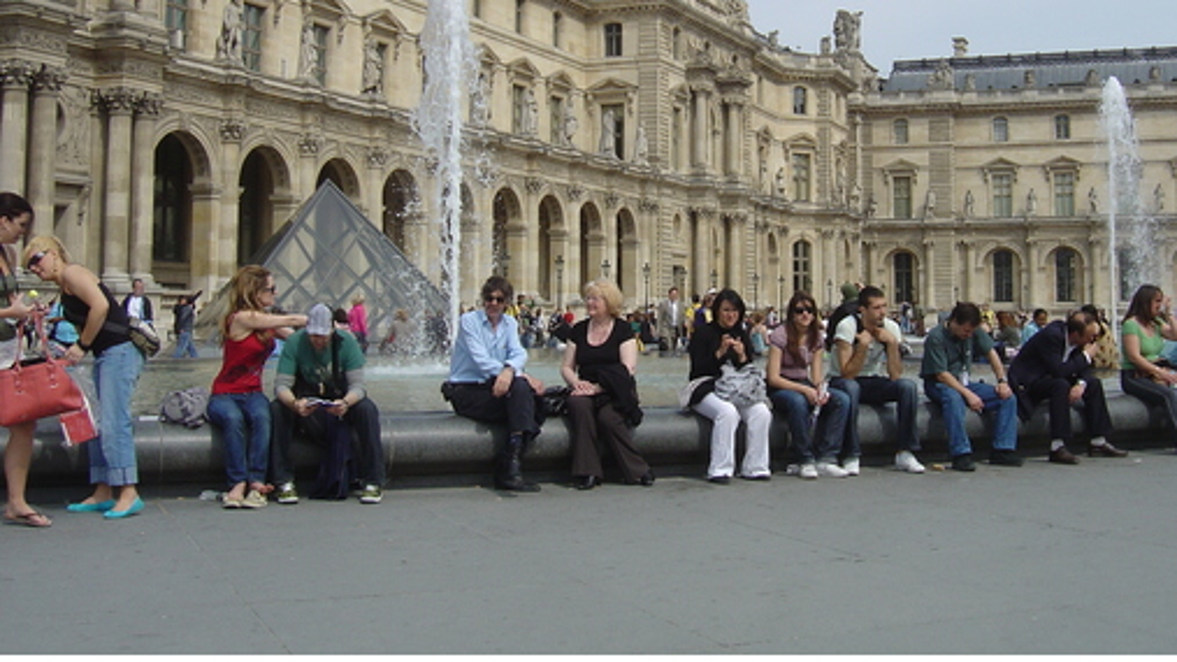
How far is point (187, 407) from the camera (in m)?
8.695
